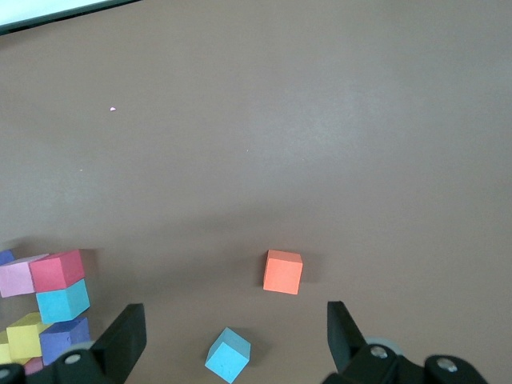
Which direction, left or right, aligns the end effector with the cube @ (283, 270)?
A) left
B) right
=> B) right
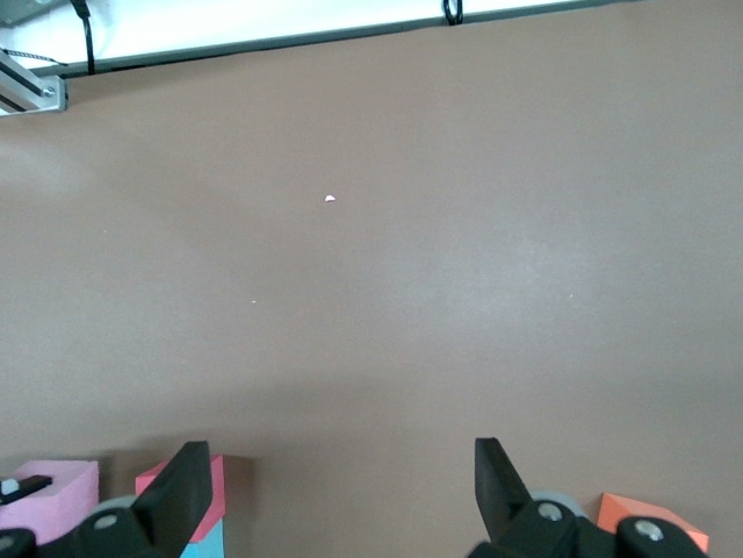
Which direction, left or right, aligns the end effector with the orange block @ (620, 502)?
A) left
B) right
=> B) right
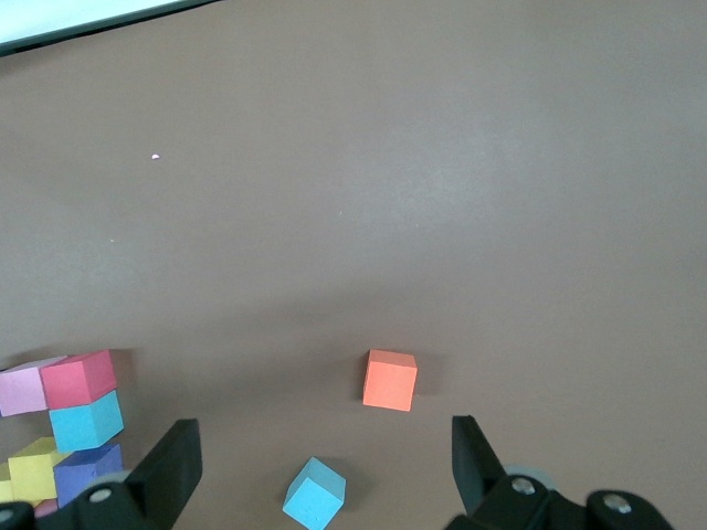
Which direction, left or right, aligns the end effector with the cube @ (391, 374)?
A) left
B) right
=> B) right
